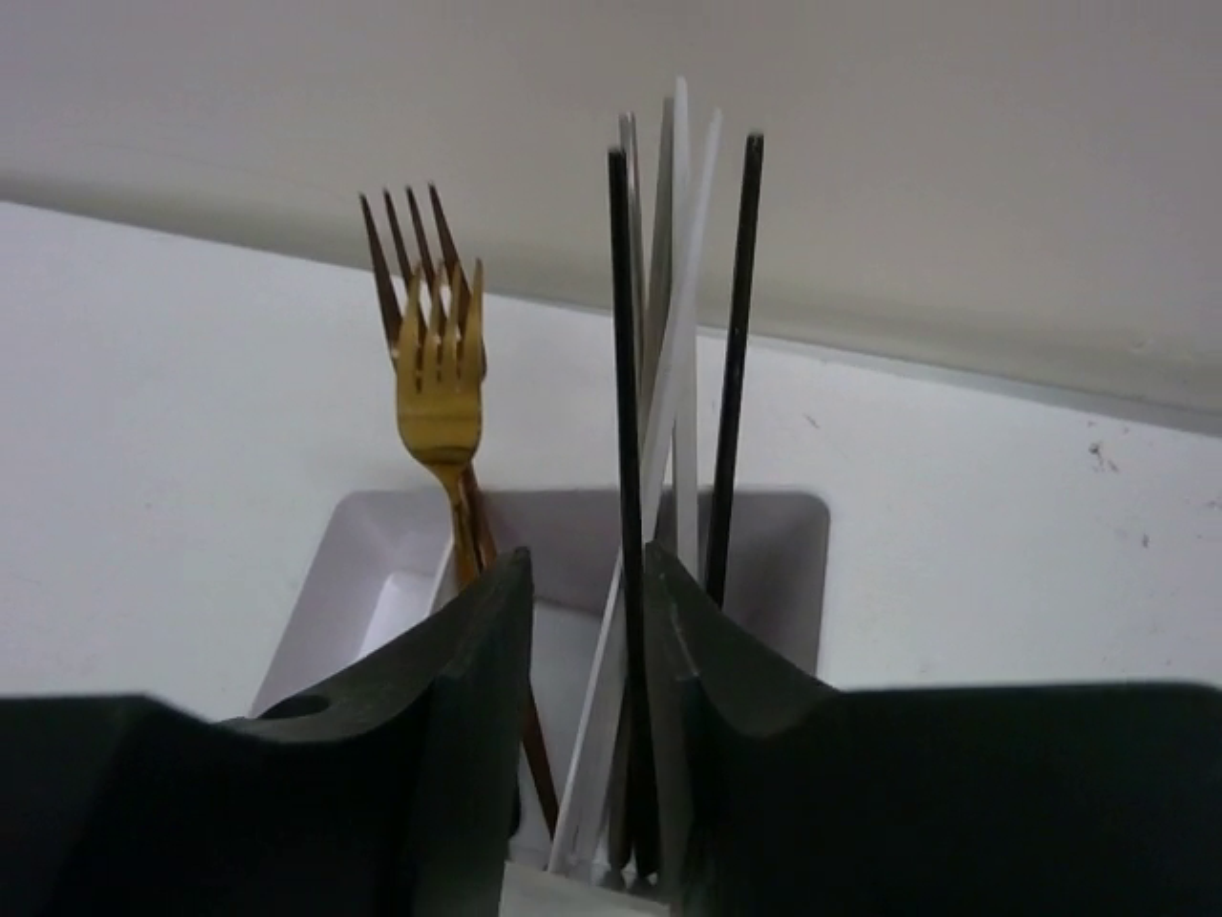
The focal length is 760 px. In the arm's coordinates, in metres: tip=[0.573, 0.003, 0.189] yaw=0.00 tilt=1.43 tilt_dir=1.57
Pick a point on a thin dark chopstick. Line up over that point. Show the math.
Thin dark chopstick: at (715, 535)
Going straight down, the gripper lands at: (587, 628)
Offset right in the picture ≈ 0.032 m
Offset up in the picture ≈ 0.023 m
Picture right, in the arm's axes = (cos(yaw), sin(yaw)) = (cos(0.00), sin(0.00)) = (1.000, 0.000)
Picture up, in the arm's axes = (-sin(yaw), cos(yaw)) = (0.000, 1.000)
Move = offset right · picture right + offset up · picture up = 0.032 · (1.000, 0.000) + 0.023 · (0.000, 1.000) = (0.032, 0.023) m
New position = tip + move = (0.573, 0.003) + (0.032, 0.023) = (0.605, 0.026) m
Distance to move = √(0.032² + 0.023²) = 0.039 m
Lined up to begin with (within 0.02 m)? 0.039 ≥ 0.02, so no
